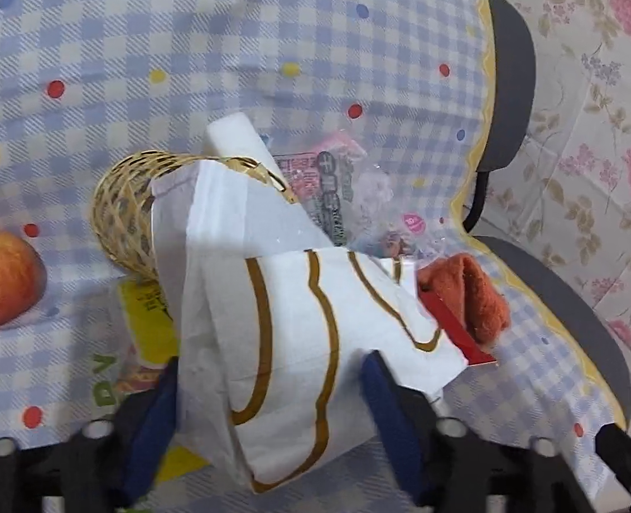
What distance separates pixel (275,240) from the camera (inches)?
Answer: 4.7 in
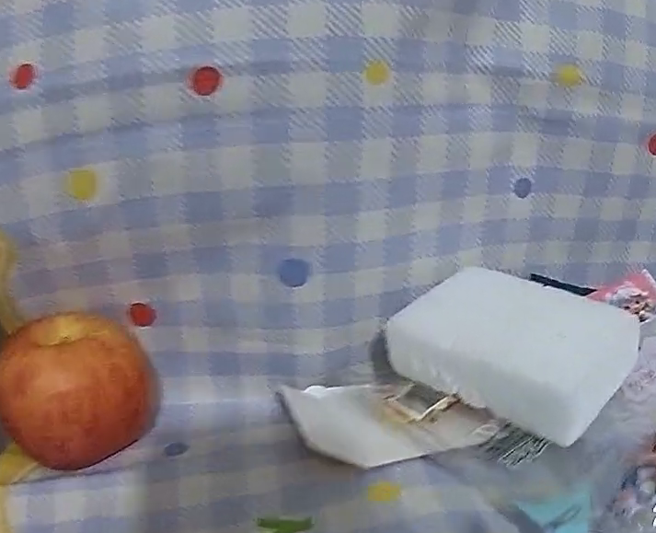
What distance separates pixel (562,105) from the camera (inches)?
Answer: 10.8 in
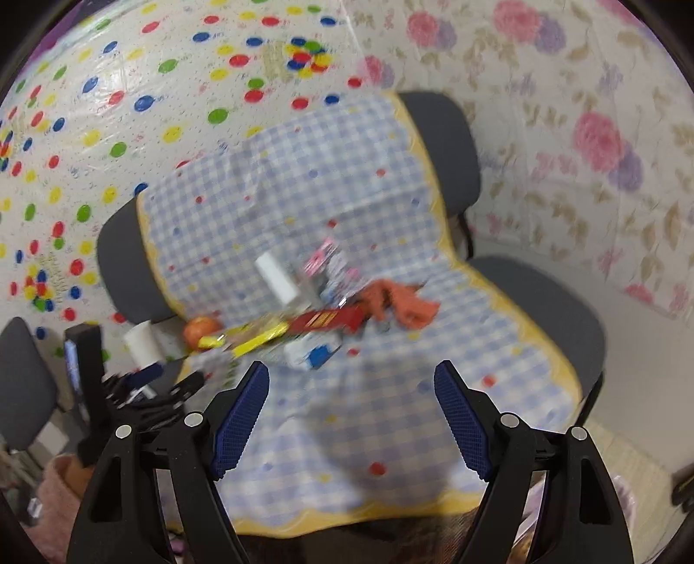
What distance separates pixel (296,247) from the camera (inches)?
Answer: 19.0 in
